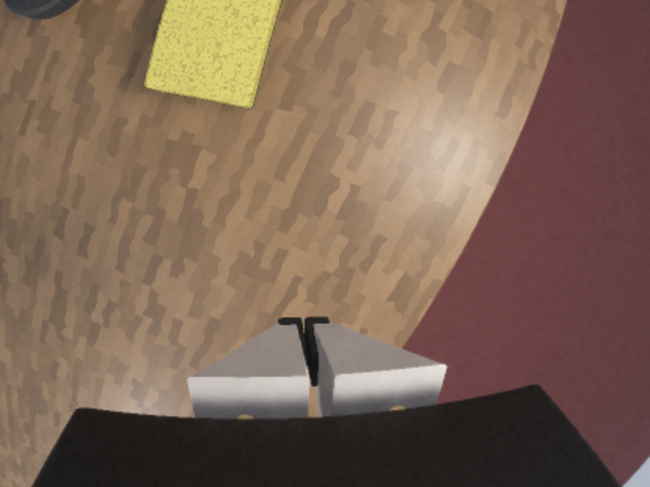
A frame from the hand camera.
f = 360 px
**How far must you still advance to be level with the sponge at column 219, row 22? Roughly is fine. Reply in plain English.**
About 101 millimetres, forward only.

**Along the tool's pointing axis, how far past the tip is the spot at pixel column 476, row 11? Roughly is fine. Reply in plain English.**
Approximately 132 millimetres.

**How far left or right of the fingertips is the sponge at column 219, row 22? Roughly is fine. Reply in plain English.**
Roughly 41 millimetres to the left for the sponge at column 219, row 22.

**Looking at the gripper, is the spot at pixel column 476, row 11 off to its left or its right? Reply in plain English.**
Right.

